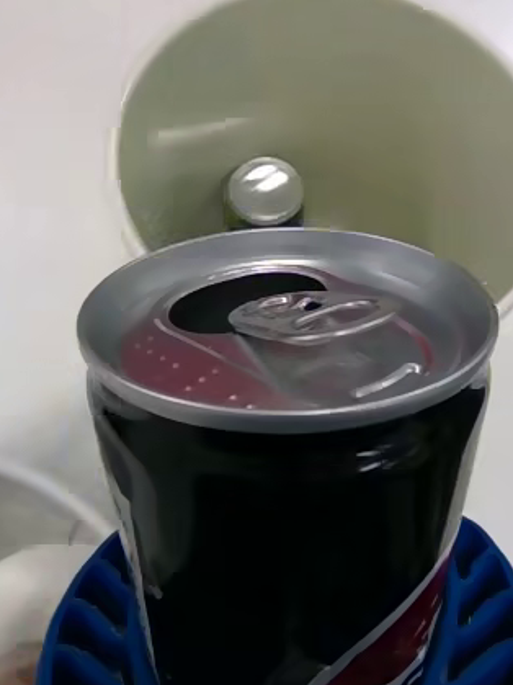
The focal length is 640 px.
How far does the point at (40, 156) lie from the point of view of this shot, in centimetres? 54.6 centimetres
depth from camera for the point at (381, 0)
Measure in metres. 0.319 metres
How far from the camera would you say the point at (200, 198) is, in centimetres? 40.9 centimetres
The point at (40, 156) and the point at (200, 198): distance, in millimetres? 211 millimetres
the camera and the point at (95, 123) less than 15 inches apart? no
